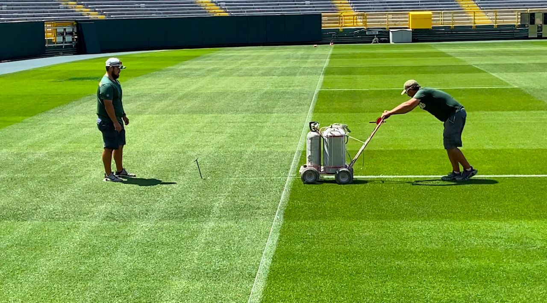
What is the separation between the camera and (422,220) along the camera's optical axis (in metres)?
8.50

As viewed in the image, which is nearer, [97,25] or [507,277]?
[507,277]

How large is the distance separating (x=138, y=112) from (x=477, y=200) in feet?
34.9

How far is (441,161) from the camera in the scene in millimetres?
11781

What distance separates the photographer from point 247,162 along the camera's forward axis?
39.3 ft

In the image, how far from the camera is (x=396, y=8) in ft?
188

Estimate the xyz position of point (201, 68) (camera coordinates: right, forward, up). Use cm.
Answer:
(-285, 3020, 331)

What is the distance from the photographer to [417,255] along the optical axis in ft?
23.9

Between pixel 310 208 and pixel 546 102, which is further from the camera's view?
pixel 546 102

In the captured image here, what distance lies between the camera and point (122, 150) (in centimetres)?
1266

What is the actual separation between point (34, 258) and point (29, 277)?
53 centimetres

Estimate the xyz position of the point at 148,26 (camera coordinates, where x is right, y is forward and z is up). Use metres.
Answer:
(-7.75, 46.84, 7.73)

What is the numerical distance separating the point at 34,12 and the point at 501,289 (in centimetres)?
4379

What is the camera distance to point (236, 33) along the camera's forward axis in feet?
162

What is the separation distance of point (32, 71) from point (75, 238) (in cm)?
2356

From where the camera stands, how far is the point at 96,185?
34.9 ft

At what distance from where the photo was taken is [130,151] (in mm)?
13219

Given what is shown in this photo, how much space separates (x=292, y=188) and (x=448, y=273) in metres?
3.66

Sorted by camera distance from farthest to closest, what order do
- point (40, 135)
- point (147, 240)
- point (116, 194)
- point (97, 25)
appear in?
point (97, 25) > point (40, 135) > point (116, 194) > point (147, 240)

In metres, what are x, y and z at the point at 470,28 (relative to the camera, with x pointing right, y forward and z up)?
(13.26, 50.97, 8.29)

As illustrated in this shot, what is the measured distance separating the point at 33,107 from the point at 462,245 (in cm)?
1421

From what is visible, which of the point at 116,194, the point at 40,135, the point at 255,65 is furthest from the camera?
the point at 255,65

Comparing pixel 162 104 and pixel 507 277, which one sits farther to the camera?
pixel 162 104
